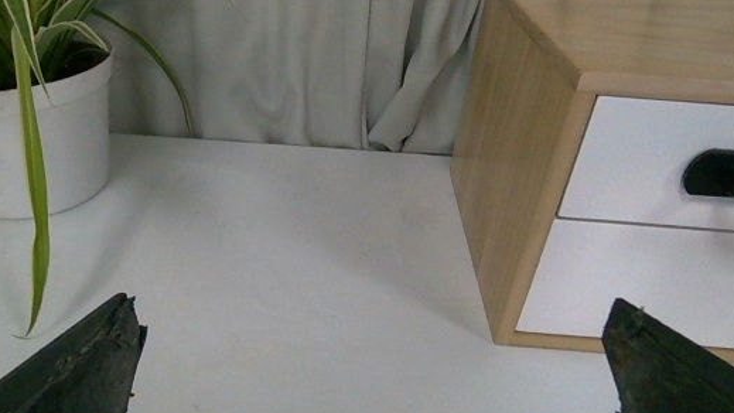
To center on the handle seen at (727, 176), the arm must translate right.
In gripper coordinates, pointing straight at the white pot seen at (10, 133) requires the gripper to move down.
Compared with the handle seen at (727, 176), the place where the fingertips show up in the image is lower.
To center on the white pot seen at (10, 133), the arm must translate left.
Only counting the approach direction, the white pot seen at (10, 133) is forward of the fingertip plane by 0.335 m.
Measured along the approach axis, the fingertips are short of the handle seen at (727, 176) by 0.198 m.
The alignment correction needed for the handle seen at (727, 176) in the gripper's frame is 0.219 m right and 0.072 m down.
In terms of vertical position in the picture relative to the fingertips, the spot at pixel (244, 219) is further up.
